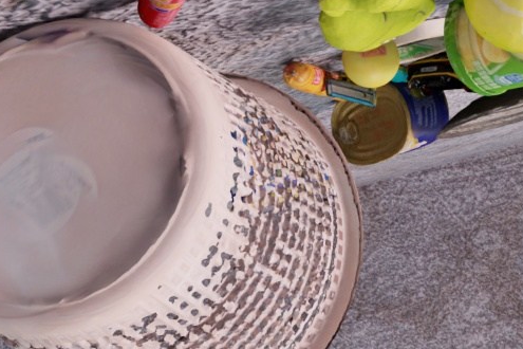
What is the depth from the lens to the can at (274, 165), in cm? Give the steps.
Edge pixels: (234, 178), (331, 178)
Real size parallel to the image plane: about 9.5 cm
Apparent size = 331 - 234 = 97 px
Focal length: about 970 px
Depth = focal length * real size / apparent size = 970 * 9.5 / 97 = 95.0 cm
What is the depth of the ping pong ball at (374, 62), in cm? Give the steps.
Edge pixels: (345, 73), (400, 60)
Real size parallel to the image plane: about 3.9 cm
Apparent size = sqrt((400 - 345)^2 + (73 - 60)^2) = 57 px
Depth = focal length * real size / apparent size = 970 * 3.9 / 57 = 66.4 cm
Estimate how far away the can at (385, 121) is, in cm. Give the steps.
Edge pixels: (336, 139), (447, 100)
Real size parallel to the image plane: about 11.3 cm
Apparent size = sqrt((447 - 336)^2 + (139 - 100)^2) = 118 px
Depth = focal length * real size / apparent size = 970 * 11.3 / 118 = 92.9 cm
